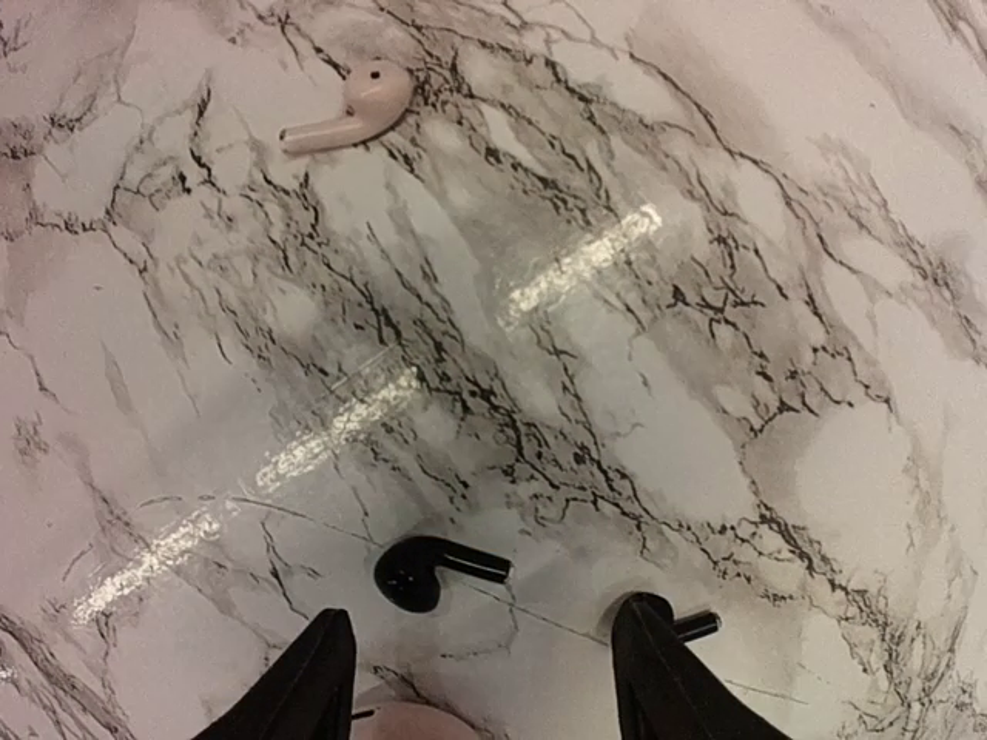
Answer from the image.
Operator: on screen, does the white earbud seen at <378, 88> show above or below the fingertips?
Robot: The white earbud seen at <378, 88> appears above the fingertips in the shot.
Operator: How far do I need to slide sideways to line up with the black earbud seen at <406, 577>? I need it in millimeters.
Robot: Just about 18 mm to the left.
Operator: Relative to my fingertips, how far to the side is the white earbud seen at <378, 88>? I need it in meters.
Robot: That's 0.023 m to the left.
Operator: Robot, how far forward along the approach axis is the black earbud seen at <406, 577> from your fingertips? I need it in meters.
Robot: 0.021 m or so.
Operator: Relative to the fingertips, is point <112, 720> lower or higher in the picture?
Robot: Point <112, 720> is lower in the picture.
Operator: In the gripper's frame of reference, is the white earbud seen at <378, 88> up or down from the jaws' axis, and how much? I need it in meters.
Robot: Shift 0.096 m up.
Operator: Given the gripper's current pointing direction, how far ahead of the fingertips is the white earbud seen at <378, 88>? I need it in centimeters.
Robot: About 5.6 cm along the axis.
